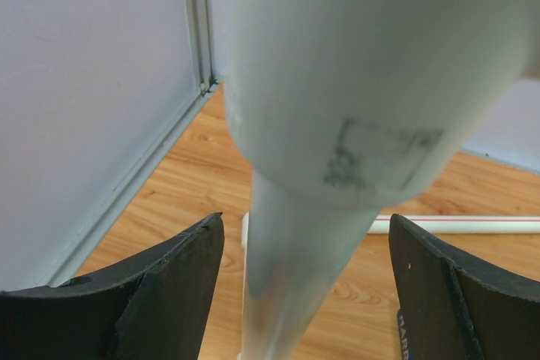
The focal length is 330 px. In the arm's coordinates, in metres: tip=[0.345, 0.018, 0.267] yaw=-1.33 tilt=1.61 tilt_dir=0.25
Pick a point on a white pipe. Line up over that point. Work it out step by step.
White pipe: pixel (439, 224)
Going straight down, the gripper lands at: (270, 358)
Gap right in the picture ≈ 0.221 m
Gap up in the picture ≈ 0.173 m
Picture right, in the arm's axes = (cos(yaw), sin(yaw)) = (cos(-1.33), sin(-1.33)) = (0.238, -0.971)
Picture up, in the arm's axes = (-sin(yaw), cos(yaw)) = (0.971, 0.238)
Move = gap right × picture right + gap up × picture up = 0.221 × (0.238, -0.971) + 0.173 × (0.971, 0.238) = (0.221, -0.173) m
New position = tip + move = (0.345, 0.018) + (0.221, -0.173) = (0.566, -0.155) m
Distance to move = √(0.221² + (-0.173)²) = 0.281 m
Lined up before the move (within 0.02 m)? 0.281 ≥ 0.02, so no
